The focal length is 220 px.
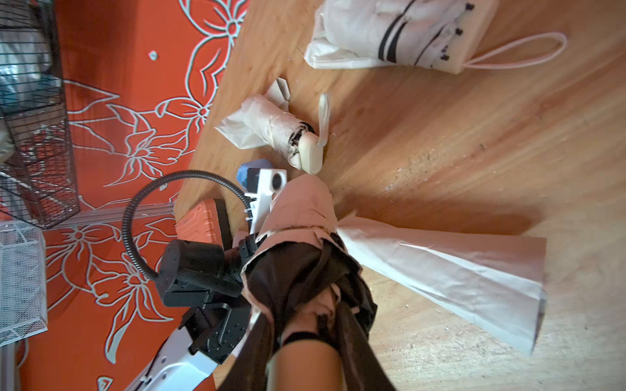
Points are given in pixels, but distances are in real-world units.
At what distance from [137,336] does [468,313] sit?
0.916 metres

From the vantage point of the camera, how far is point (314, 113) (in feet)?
1.073

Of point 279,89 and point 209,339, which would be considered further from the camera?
point 279,89

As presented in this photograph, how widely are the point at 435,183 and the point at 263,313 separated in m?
0.208

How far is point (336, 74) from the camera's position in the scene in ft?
0.971

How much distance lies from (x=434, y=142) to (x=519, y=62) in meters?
0.079

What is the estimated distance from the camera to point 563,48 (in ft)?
0.509

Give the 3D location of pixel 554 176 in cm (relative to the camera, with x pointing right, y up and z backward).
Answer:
(18.5, 1.0, -16.2)

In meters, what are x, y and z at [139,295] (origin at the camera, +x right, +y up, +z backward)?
(-0.571, -0.334, -0.750)

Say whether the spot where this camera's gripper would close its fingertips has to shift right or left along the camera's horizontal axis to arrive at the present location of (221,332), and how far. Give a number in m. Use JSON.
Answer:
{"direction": "left", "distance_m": 0.115}

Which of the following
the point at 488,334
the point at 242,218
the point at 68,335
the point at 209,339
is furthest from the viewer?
the point at 68,335

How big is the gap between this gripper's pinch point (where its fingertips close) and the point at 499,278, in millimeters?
162

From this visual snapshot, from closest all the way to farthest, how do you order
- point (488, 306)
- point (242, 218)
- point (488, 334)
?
point (488, 306) < point (488, 334) < point (242, 218)

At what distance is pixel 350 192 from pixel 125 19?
50.2 cm

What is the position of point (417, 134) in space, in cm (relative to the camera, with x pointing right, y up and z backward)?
(11.5, 5.4, -22.8)

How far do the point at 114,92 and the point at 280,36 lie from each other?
408 mm

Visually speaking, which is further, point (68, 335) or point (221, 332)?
point (68, 335)

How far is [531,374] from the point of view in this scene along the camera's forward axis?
179mm

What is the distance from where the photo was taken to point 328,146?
1.028ft

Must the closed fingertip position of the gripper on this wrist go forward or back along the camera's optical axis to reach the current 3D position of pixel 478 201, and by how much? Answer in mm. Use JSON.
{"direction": "forward", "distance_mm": 101}

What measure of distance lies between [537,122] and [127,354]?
101.9 cm

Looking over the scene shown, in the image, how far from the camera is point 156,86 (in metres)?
0.521

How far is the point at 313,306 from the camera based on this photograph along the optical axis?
8.2 cm

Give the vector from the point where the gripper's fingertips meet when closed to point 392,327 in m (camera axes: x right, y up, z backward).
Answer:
(0.102, -0.102, -0.166)

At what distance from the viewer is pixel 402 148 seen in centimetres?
24.0

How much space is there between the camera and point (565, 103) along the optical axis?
15.6cm
